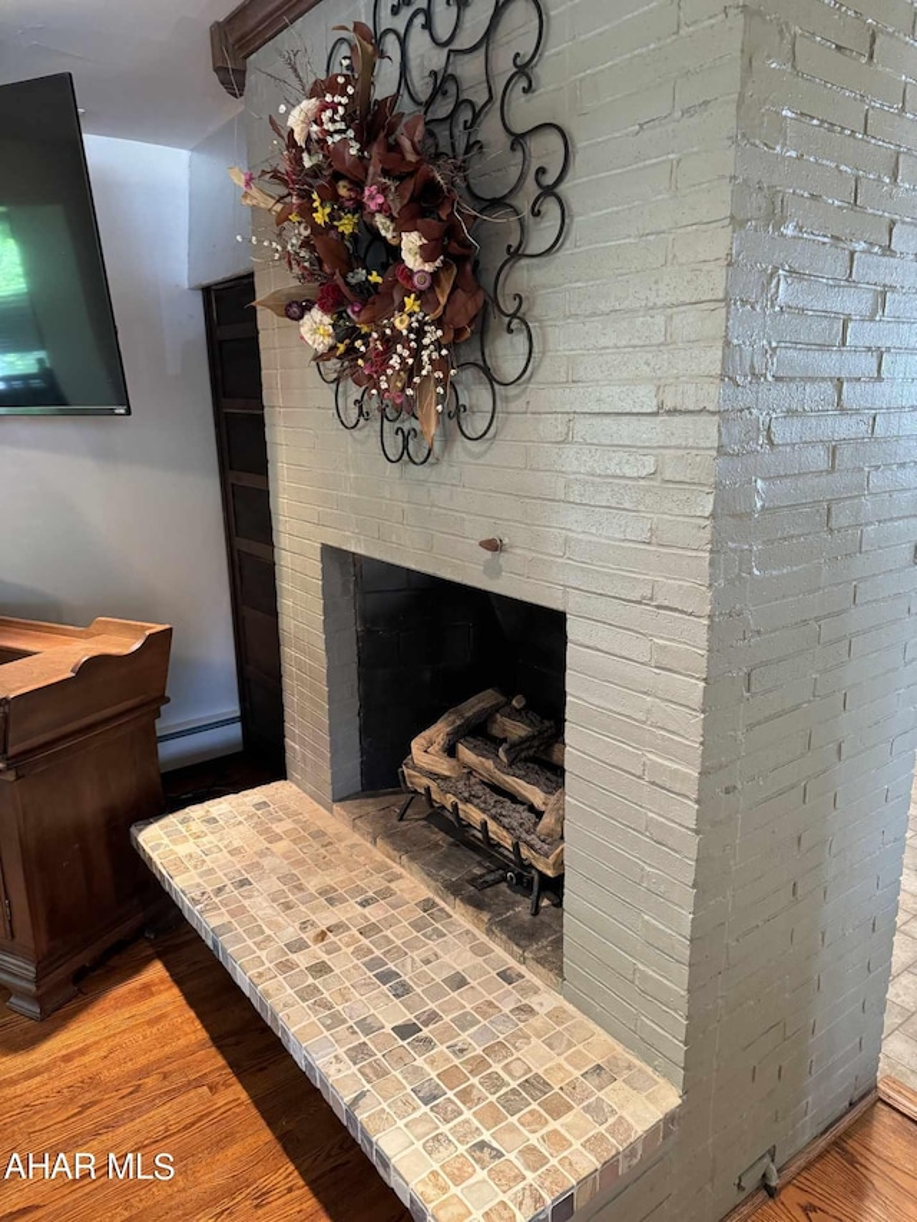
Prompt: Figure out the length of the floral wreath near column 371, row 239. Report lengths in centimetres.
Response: 67.0 cm.

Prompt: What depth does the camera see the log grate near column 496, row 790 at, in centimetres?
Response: 220.4 cm.

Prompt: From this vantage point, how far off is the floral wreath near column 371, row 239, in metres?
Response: 1.811 m.

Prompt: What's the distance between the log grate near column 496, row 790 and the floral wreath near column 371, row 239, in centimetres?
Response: 106.1 cm.

